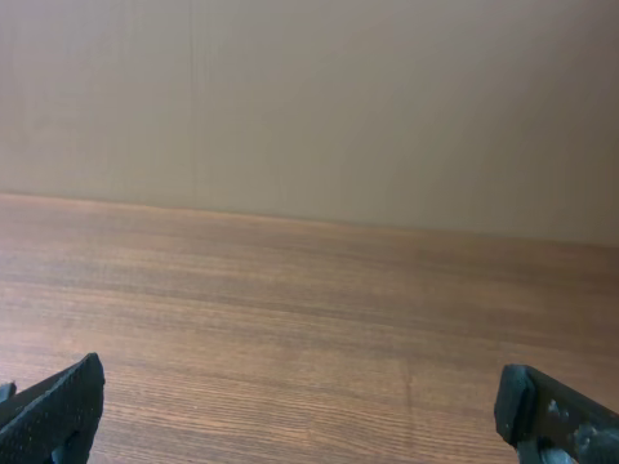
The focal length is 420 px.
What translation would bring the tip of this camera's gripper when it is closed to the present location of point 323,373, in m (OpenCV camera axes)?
(0.012, 0.085, 0.259)

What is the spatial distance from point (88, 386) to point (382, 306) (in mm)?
383

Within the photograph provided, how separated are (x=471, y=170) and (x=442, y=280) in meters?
0.181

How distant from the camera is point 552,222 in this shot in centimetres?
61.2

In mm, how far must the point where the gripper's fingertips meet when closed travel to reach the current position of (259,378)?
268

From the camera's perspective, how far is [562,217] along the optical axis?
607 mm

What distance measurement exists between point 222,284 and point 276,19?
1.113ft

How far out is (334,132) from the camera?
585mm

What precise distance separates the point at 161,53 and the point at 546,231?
1.979 feet

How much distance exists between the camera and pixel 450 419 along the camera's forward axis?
0.319 meters

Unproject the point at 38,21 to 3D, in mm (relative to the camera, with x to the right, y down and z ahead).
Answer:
(-367, -286, 557)

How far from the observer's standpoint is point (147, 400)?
1.042 ft

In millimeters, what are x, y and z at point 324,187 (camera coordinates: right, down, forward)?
(22, -66, 622)

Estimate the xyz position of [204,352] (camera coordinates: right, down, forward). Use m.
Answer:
(-0.093, 0.106, 0.368)

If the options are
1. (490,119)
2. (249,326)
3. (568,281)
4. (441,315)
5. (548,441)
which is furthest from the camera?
(490,119)

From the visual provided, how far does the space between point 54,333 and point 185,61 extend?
1.239ft

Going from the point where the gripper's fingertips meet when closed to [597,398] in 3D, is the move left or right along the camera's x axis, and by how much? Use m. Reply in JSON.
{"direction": "right", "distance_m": 0.240}

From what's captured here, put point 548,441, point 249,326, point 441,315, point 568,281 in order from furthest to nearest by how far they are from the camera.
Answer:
1. point 568,281
2. point 441,315
3. point 249,326
4. point 548,441

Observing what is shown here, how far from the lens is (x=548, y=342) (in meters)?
0.410

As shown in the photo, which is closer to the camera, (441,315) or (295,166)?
(441,315)

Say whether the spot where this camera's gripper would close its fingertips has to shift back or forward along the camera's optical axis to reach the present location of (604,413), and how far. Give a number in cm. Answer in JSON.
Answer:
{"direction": "back", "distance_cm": 2.5}

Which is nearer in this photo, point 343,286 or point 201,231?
point 343,286

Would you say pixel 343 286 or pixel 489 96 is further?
pixel 489 96

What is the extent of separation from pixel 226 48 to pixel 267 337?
15.08 inches

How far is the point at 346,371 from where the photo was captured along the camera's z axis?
35.7cm

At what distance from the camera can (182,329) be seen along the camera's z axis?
395mm

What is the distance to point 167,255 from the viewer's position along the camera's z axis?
517mm
